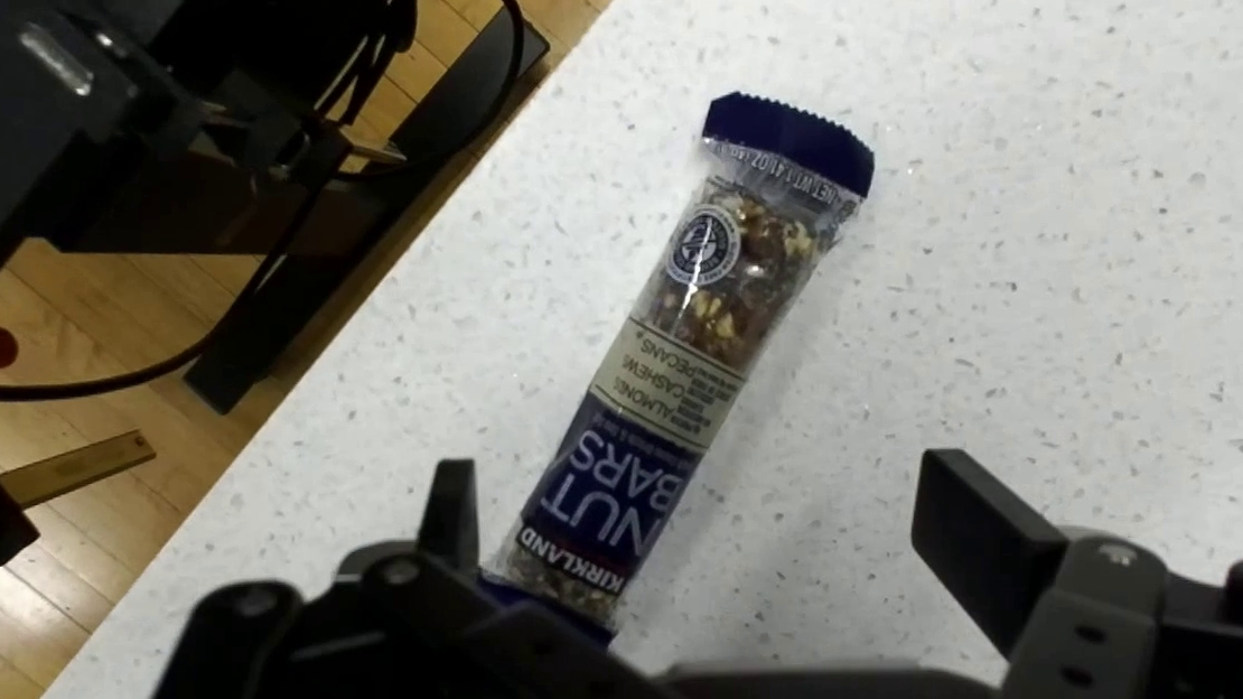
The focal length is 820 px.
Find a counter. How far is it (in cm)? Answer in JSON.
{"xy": [1052, 280], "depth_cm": 22.1}
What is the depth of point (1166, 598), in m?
0.111
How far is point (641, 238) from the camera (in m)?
0.224
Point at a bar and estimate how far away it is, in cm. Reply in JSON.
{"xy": [671, 403], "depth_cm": 21.0}
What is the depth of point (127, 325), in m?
1.108
